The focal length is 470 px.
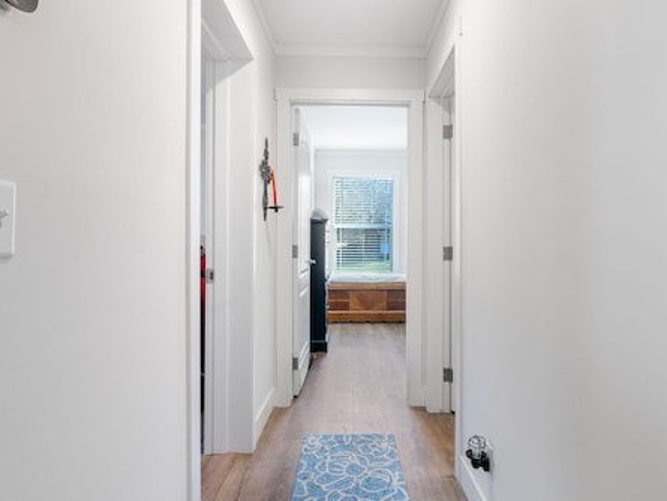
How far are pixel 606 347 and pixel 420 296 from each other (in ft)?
7.30

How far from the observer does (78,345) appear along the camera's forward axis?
0.96 meters

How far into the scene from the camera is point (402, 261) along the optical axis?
7.32 metres

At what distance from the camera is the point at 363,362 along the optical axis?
14.2ft

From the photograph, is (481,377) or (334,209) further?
(334,209)

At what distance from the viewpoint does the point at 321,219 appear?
455cm

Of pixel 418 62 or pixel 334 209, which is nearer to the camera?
pixel 418 62

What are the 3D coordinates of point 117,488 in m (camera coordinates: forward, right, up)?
(1.13, -0.49, -0.54)

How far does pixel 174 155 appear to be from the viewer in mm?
1458

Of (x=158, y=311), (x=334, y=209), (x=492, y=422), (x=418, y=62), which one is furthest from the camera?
(x=334, y=209)

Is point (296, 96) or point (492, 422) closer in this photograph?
point (492, 422)

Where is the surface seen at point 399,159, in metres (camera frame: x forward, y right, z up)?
(7.27, 1.03, 1.42)

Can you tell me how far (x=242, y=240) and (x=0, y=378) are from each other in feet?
5.98

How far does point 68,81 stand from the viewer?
90 centimetres

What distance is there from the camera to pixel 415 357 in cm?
320

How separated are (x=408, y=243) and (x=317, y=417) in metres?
1.27

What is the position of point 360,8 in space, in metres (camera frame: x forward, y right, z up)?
(2.64, 0.16, 1.38)

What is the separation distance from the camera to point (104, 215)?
41.3 inches

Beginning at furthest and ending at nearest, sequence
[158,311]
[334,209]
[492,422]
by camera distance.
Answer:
[334,209] → [492,422] → [158,311]

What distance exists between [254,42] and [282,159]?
33.1 inches

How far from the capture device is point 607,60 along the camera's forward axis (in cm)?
91

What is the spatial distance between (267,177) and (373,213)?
4613 millimetres

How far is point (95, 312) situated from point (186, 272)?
1.77ft
